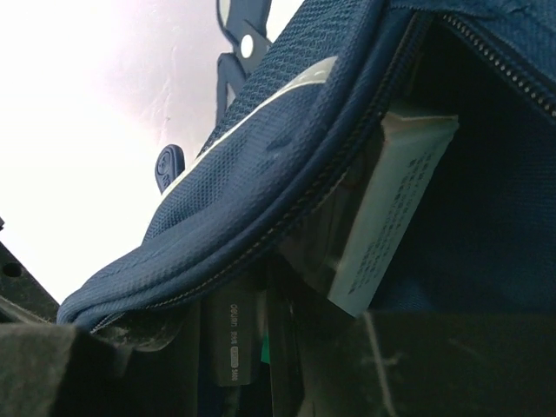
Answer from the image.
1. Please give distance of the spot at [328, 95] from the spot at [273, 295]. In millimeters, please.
roughly 60 millimeters
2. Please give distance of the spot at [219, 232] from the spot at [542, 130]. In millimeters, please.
roughly 76 millimeters
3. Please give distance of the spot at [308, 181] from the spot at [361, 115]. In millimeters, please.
roughly 17 millimeters
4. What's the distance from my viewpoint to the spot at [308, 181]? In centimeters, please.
Estimated at 7.5 centimeters.
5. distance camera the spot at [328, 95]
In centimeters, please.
I'd say 7.6 centimeters.
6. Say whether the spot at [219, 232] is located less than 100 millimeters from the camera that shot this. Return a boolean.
true
